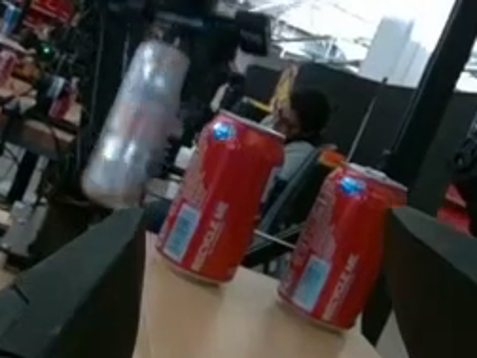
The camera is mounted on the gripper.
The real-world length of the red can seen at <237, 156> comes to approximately 4.8 in.
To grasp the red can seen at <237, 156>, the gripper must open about 2.3 in.
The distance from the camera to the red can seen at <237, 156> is 17.5 in.
